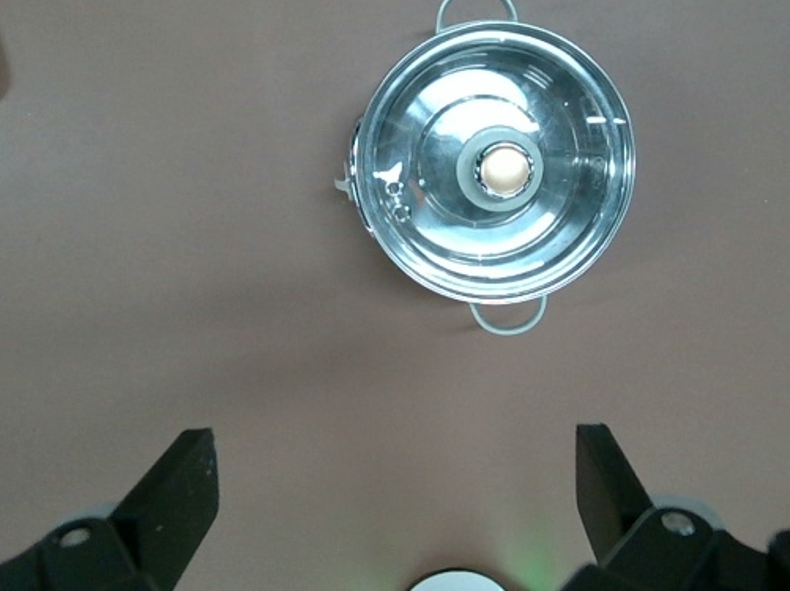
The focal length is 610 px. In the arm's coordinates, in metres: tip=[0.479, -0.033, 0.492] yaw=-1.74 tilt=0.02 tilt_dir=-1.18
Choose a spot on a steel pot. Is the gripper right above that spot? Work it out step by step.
Steel pot: pixel (488, 180)
Going straight down, the gripper lands at: (414, 233)
Gap right in the picture ≈ 0.059 m
Gap up in the picture ≈ 0.053 m
Picture right, in the arm's axes = (cos(yaw), sin(yaw)) = (cos(-1.74), sin(-1.74)) = (-0.168, -0.986)
Picture up, in the arm's axes = (-sin(yaw), cos(yaw)) = (0.986, -0.168)
Move = gap right * picture right + gap up * picture up = 0.059 * (-0.168, -0.986) + 0.053 * (0.986, -0.168) = (0.042, -0.067) m
New position = tip + move = (0.479, -0.033) + (0.042, -0.067) = (0.521, -0.100) m
Distance to move = sqrt(0.042^2 + (-0.067)^2) = 0.079 m
Lined up (within 0.02 m)? 0.079 >= 0.02, so no
